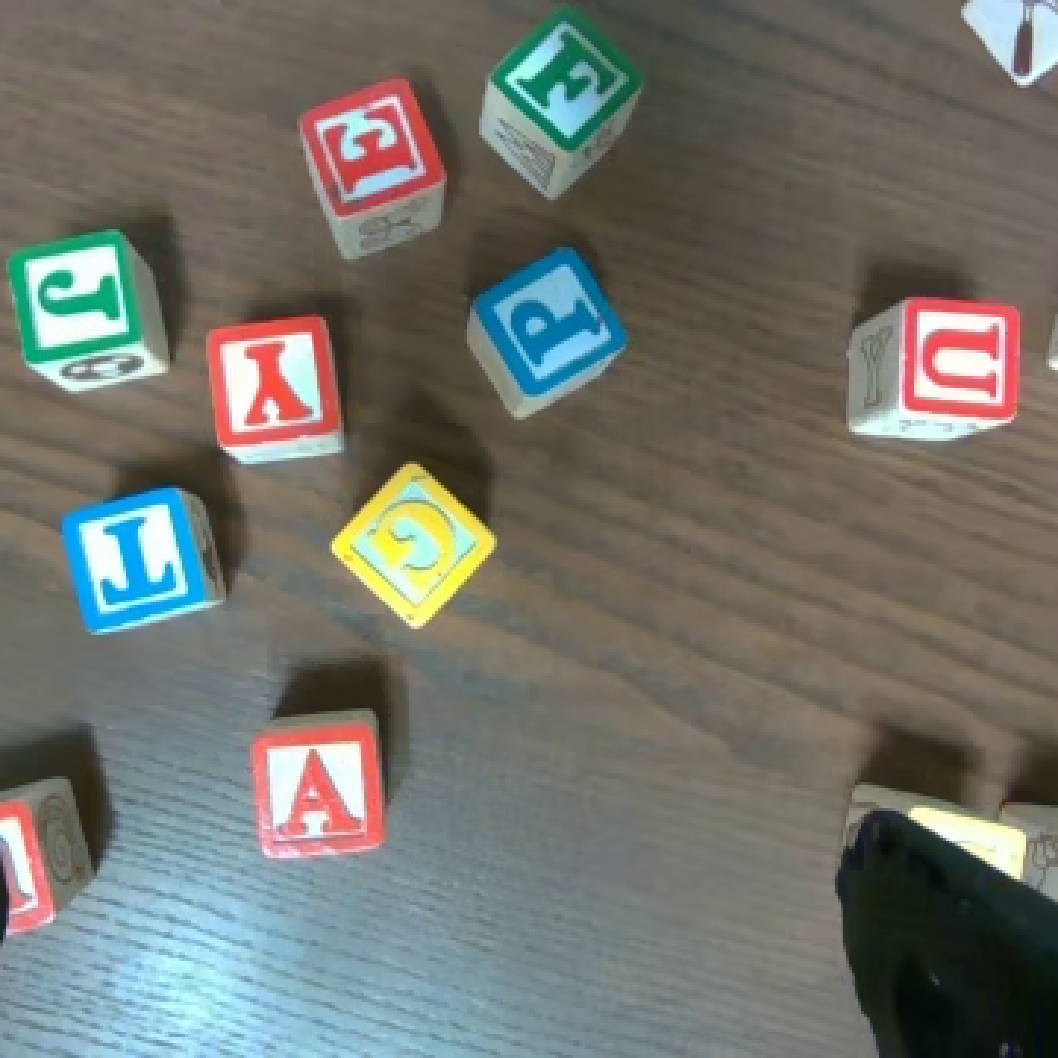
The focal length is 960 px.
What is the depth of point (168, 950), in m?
0.256
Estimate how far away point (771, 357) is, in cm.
26.9
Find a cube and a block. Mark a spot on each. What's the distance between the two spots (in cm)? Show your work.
Cube: at (548, 336), depth ≈ 23.7 cm
Block: at (412, 545), depth ≈ 23.3 cm
Gap across the image ≈ 6.2 cm
Depth gap = 23.7 − 23.3 = 0.4 cm
Straight-line distance = √(gap across the image² + depth gap²) = √(6.2² + 0.4²) = 6.2 cm
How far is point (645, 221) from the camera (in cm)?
27.1
